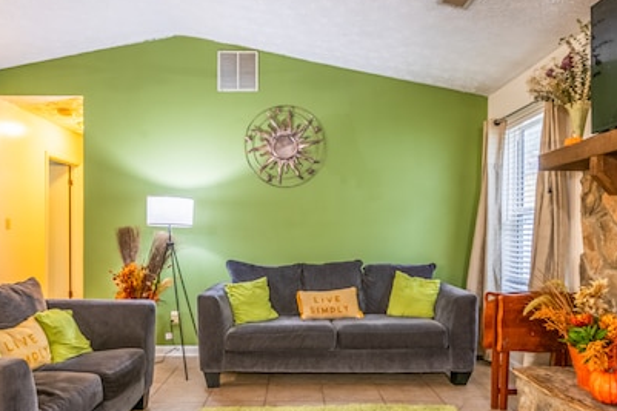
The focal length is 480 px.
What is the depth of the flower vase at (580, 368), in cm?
249.0
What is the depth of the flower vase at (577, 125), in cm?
281.1
